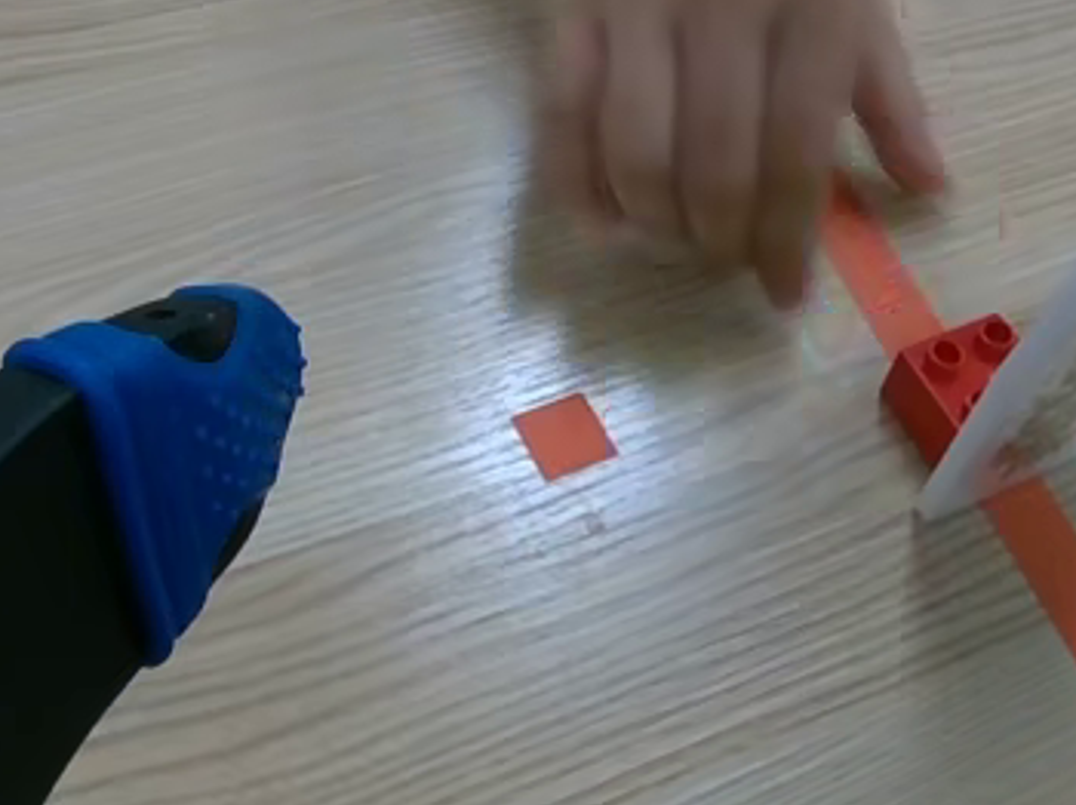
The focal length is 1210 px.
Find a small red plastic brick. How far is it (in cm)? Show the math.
Location: (936, 379)
Endpoints: (904, 430), (976, 319)
Size in the image = √((976 − 904)² + (430 − 319)²) = 132 px
Actual size ≈ 3.4 cm
Depth = focal length × actual size ÷ size in the image = 1210 × 3.4 ÷ 132 = 31.2 cm
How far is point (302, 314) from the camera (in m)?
0.309
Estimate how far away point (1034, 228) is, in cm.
35.8
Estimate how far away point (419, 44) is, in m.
0.367
